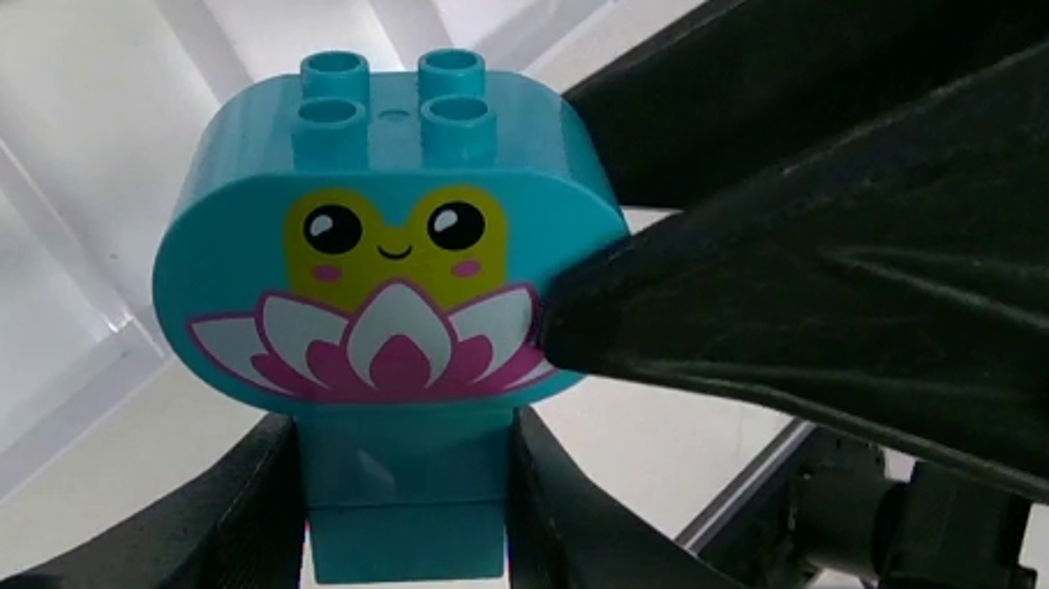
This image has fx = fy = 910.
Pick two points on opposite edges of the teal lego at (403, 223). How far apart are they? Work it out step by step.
Real size ~ 6.6 cm
Edges: (305, 475), (470, 51)
Size in the image = sqrt((470 - 305)**2 + (475 - 51)**2) = 455 px
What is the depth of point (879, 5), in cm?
12.5
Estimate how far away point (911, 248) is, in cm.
10.2
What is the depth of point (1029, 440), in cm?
11.6
